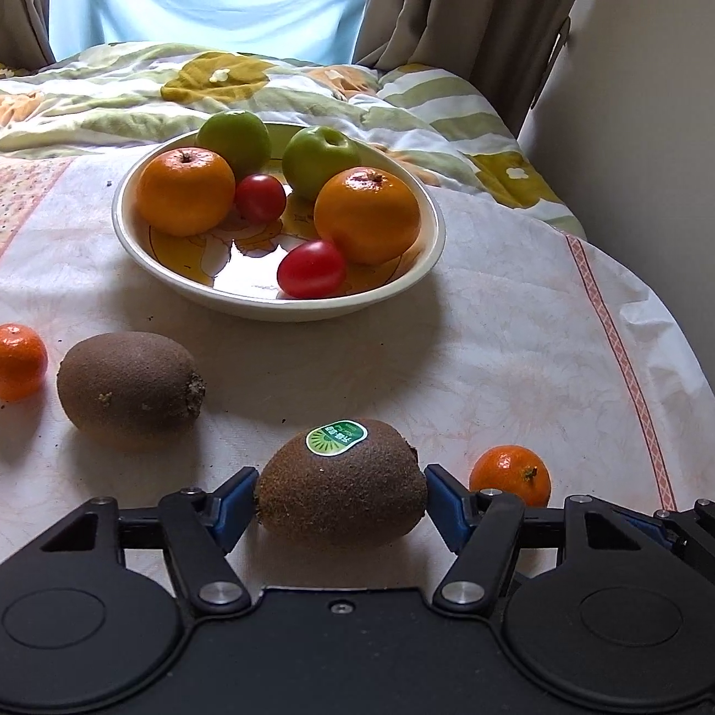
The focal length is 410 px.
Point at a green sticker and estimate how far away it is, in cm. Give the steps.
Pixel: (337, 438)
Edge pixels: (308, 447), (365, 428)
Apparent span = sqrt((365 - 308)**2 + (447 - 428)**2) = 60 px
Real span ~ 2.0 cm
Distance = focal length * real span / apparent span = 410 * 2.0 / 60 = 13.7 cm
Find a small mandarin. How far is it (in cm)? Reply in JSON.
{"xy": [11, 361], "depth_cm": 13.9}
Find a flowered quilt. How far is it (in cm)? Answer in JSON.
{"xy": [127, 93], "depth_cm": 66.1}
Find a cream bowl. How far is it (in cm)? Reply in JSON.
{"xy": [260, 307], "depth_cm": 17.0}
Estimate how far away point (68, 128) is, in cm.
55.6
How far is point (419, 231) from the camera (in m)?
0.224
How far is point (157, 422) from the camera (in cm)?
14.2
